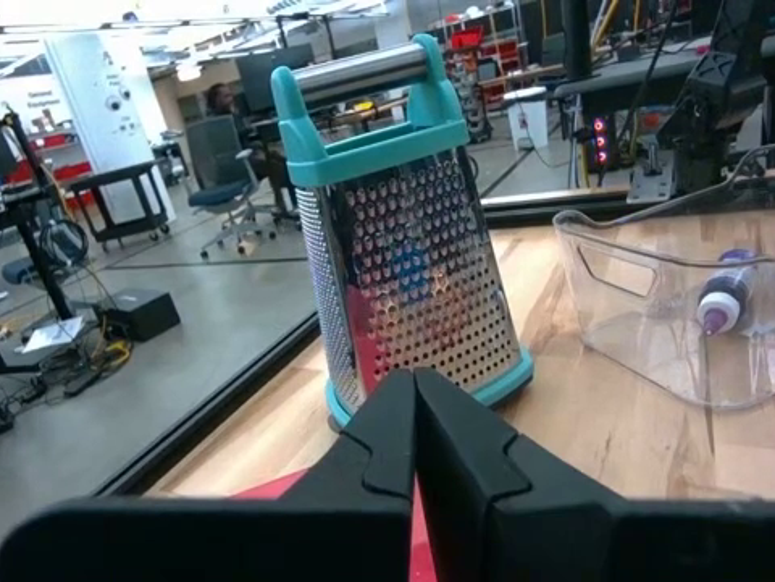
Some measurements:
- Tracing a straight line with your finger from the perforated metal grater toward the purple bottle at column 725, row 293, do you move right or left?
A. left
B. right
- B
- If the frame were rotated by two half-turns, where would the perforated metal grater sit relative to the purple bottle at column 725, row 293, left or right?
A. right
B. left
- B
